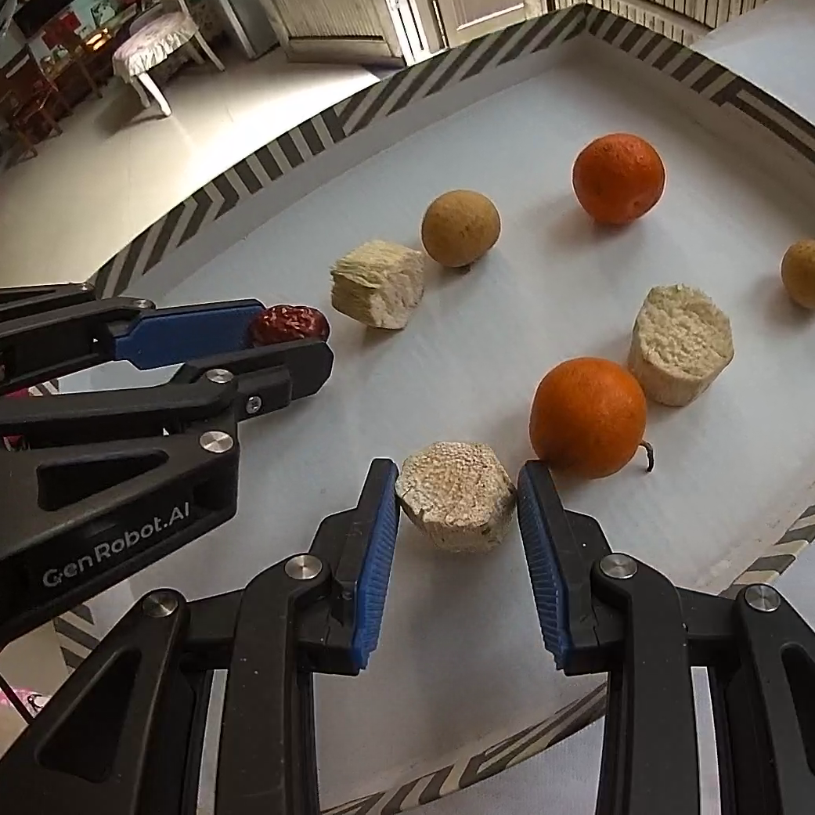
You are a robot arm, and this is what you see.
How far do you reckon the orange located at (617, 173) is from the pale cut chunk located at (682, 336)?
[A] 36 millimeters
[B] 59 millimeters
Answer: [B] 59 millimeters
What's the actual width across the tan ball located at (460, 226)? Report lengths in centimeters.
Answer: 2.6 centimeters
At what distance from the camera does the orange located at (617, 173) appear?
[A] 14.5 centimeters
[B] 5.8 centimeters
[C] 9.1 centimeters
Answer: [A] 14.5 centimeters
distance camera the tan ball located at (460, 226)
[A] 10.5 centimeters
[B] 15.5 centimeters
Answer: [B] 15.5 centimeters
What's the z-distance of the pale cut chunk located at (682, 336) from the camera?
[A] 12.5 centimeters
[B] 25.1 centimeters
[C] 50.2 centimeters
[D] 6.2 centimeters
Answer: [A] 12.5 centimeters
